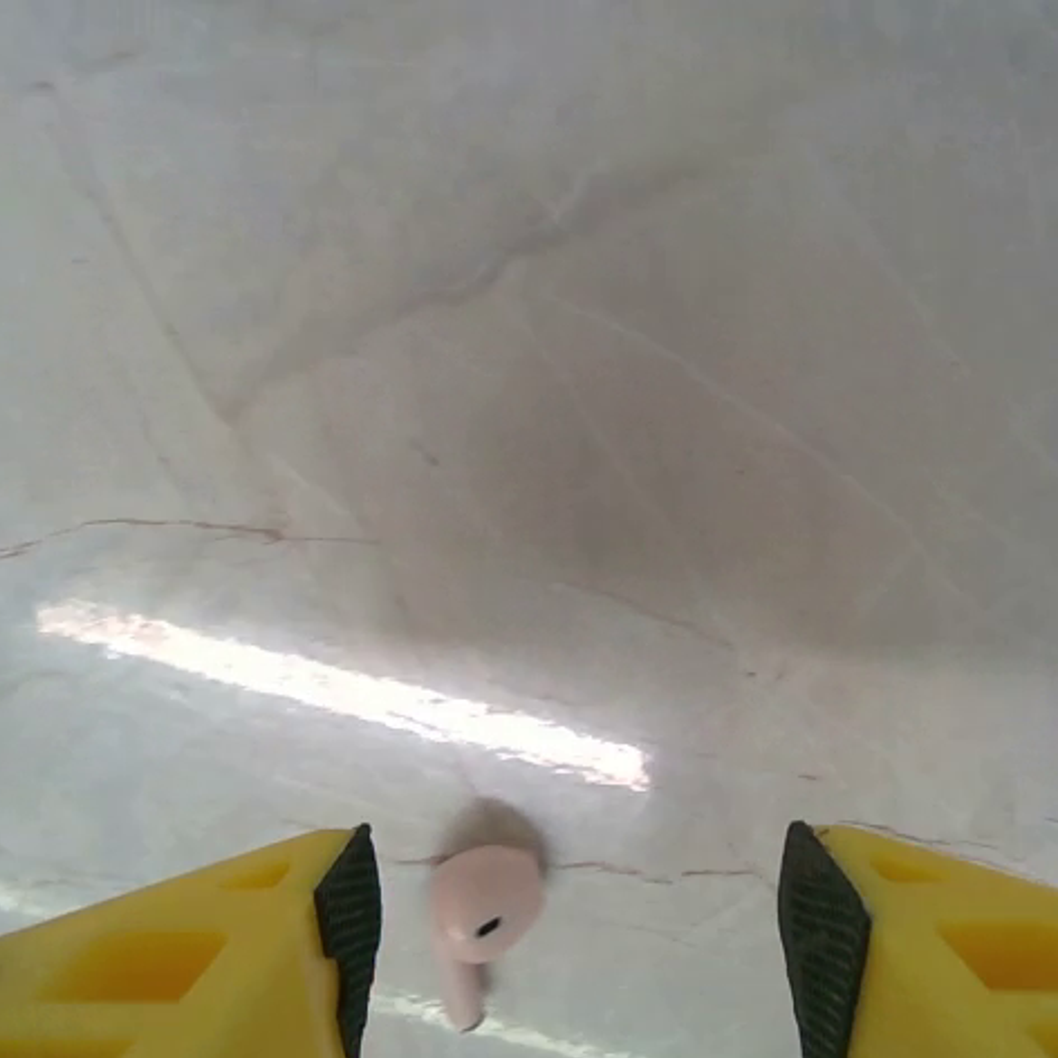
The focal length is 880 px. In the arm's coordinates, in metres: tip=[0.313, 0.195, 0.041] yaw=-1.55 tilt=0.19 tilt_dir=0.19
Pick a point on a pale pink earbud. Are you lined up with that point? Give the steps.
Pale pink earbud: at (487, 891)
Going straight down, the gripper lands at: (583, 734)
Error right in the picture ≈ -0.013 m
Error up in the picture ≈ -0.024 m
Picture right, in the arm's axes = (cos(yaw), sin(yaw)) = (cos(-1.55), sin(-1.55)) = (0.021, -1.000)
Picture up, in the arm's axes = (-sin(yaw), cos(yaw)) = (1.000, 0.021)
Move = error right × picture right + error up × picture up = -0.013 × (0.021, -1.000) + (-0.024) × (1.000, 0.021) = (-0.024, 0.012) m
Target = tip + move = (0.313, 0.195) + (-0.024, 0.012) = (0.289, 0.207) m
Length of the move = √((-0.024)² + 0.012²) = 0.027 m
Lined up (within 0.02 m)? 0.027 ≥ 0.02, so no
